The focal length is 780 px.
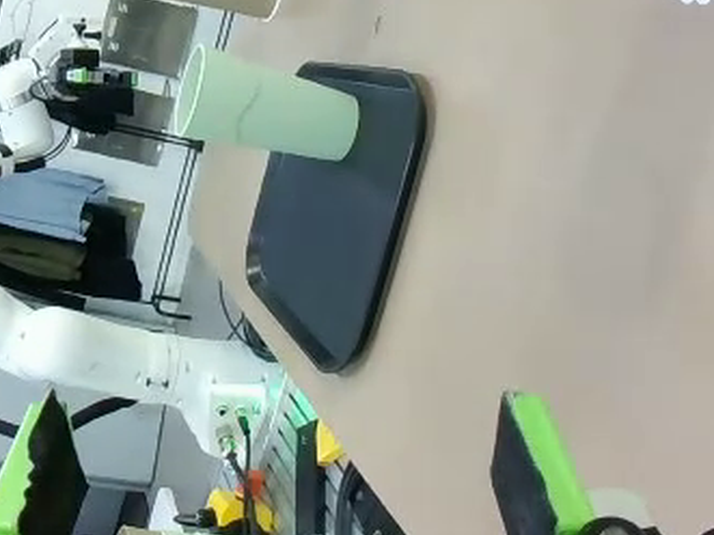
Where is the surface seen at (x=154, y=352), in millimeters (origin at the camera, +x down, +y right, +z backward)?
(127, -294, -1115)

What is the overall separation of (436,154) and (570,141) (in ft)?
0.499

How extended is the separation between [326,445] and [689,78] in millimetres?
700

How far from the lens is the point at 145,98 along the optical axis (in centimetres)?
432.6

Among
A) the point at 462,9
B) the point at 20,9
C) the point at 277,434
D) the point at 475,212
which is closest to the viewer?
the point at 475,212

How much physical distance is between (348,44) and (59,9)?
3.743 metres

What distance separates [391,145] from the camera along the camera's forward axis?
2.135ft

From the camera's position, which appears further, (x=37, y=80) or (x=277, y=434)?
(x=37, y=80)

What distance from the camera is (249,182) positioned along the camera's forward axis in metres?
1.008

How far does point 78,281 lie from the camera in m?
4.188

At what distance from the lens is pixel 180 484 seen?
4.252m

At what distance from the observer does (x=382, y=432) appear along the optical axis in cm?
58.4

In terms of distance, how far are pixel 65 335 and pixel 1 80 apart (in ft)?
1.830

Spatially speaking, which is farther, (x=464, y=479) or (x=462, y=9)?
(x=462, y=9)

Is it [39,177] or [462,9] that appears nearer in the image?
[462,9]

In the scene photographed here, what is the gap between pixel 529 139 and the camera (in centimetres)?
48.3

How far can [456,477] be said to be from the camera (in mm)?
490

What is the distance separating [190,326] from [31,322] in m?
3.420

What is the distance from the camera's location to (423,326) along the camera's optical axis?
56.0 centimetres

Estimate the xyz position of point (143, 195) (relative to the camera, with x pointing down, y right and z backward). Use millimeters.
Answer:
(-417, -1247, -4454)

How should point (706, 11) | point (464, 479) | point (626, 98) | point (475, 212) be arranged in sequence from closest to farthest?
point (706, 11), point (626, 98), point (464, 479), point (475, 212)

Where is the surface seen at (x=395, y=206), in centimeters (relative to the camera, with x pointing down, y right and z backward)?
(-4.7, 3.1, -60.8)

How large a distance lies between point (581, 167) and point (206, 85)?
1.113 feet
